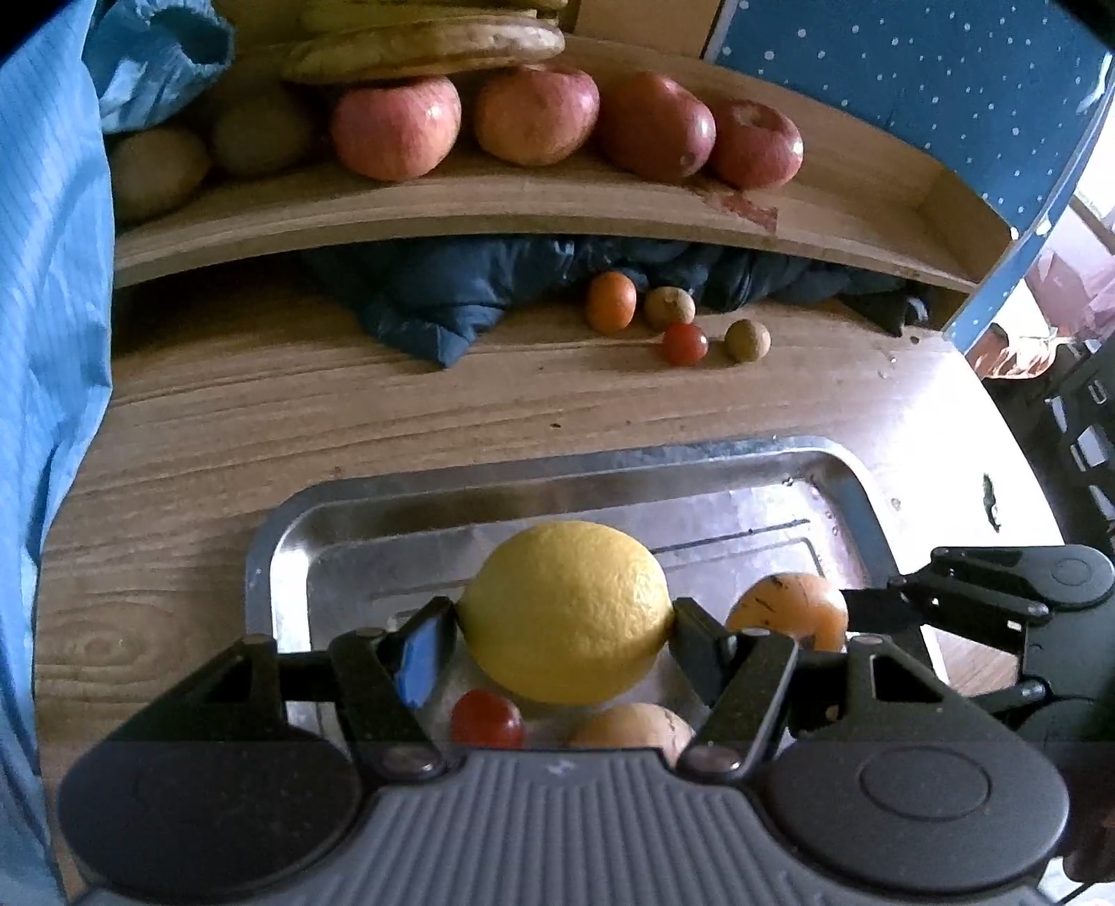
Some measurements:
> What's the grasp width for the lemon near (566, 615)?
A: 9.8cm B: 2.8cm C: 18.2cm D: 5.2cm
D: 5.2cm
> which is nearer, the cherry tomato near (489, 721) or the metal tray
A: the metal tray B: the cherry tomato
B: the cherry tomato
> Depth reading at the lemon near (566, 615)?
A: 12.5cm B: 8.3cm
A: 12.5cm
